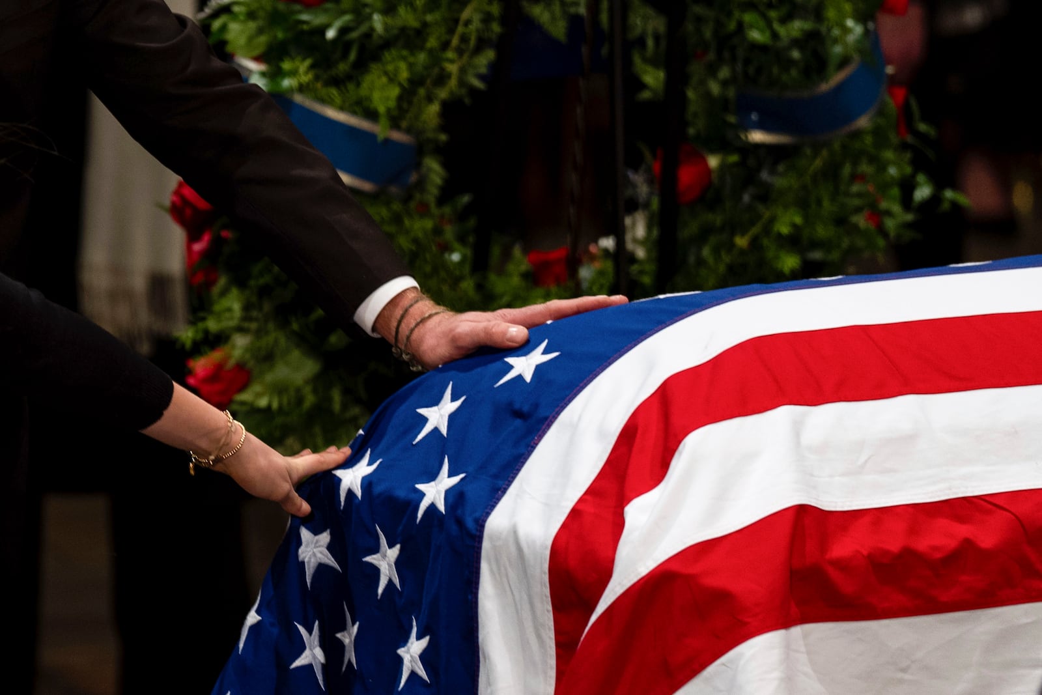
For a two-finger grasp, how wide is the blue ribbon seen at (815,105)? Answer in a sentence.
A grasp on the blue ribbon seen at (815,105) requires a jaw opening of about 0.2 ft.
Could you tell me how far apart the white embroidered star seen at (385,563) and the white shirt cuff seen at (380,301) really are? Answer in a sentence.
The segment joining the white embroidered star seen at (385,563) and the white shirt cuff seen at (380,301) has a length of 0.9 ft.
